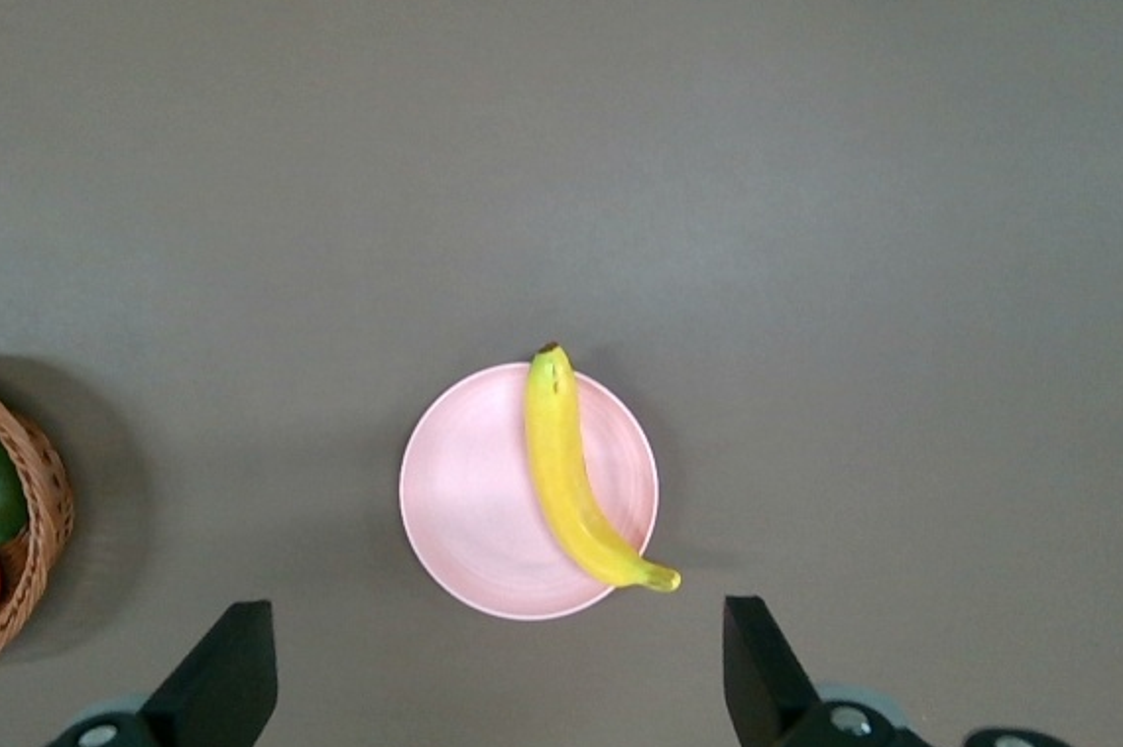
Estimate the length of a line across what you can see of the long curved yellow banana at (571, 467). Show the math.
Actual size ≈ 16.4 cm
Edges: (527, 381), (632, 584)
Size in pixels = √((632 − 527)² + (584 − 381)²) = 229 px
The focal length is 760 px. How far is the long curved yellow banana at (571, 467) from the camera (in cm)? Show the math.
Distance = focal length × actual size ÷ size in pixels = 760 × 16.4 ÷ 229 = 54.4 cm
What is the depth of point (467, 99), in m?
0.594
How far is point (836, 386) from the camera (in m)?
0.589
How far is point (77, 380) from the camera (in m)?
0.608
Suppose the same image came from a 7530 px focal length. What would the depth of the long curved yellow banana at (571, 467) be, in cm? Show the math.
Distance = focal length × actual size ÷ size in pixels = 7530 × 16.4 ÷ 229 = 539.3 cm
